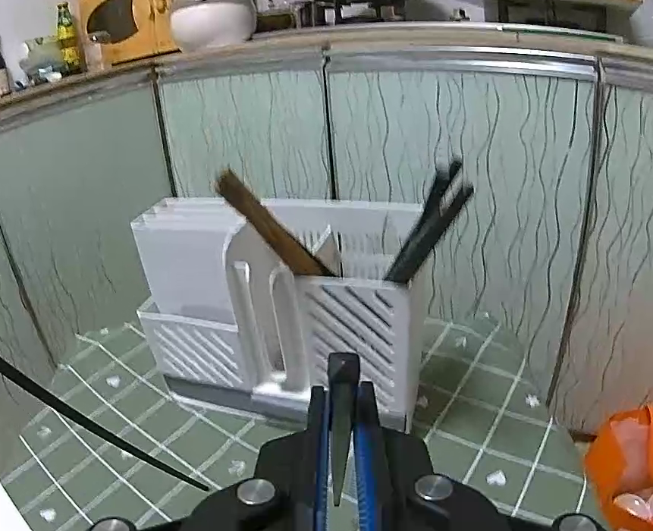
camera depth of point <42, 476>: 0.345 metres
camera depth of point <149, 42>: 1.128 metres
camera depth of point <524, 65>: 0.579 metres
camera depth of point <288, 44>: 0.760 metres
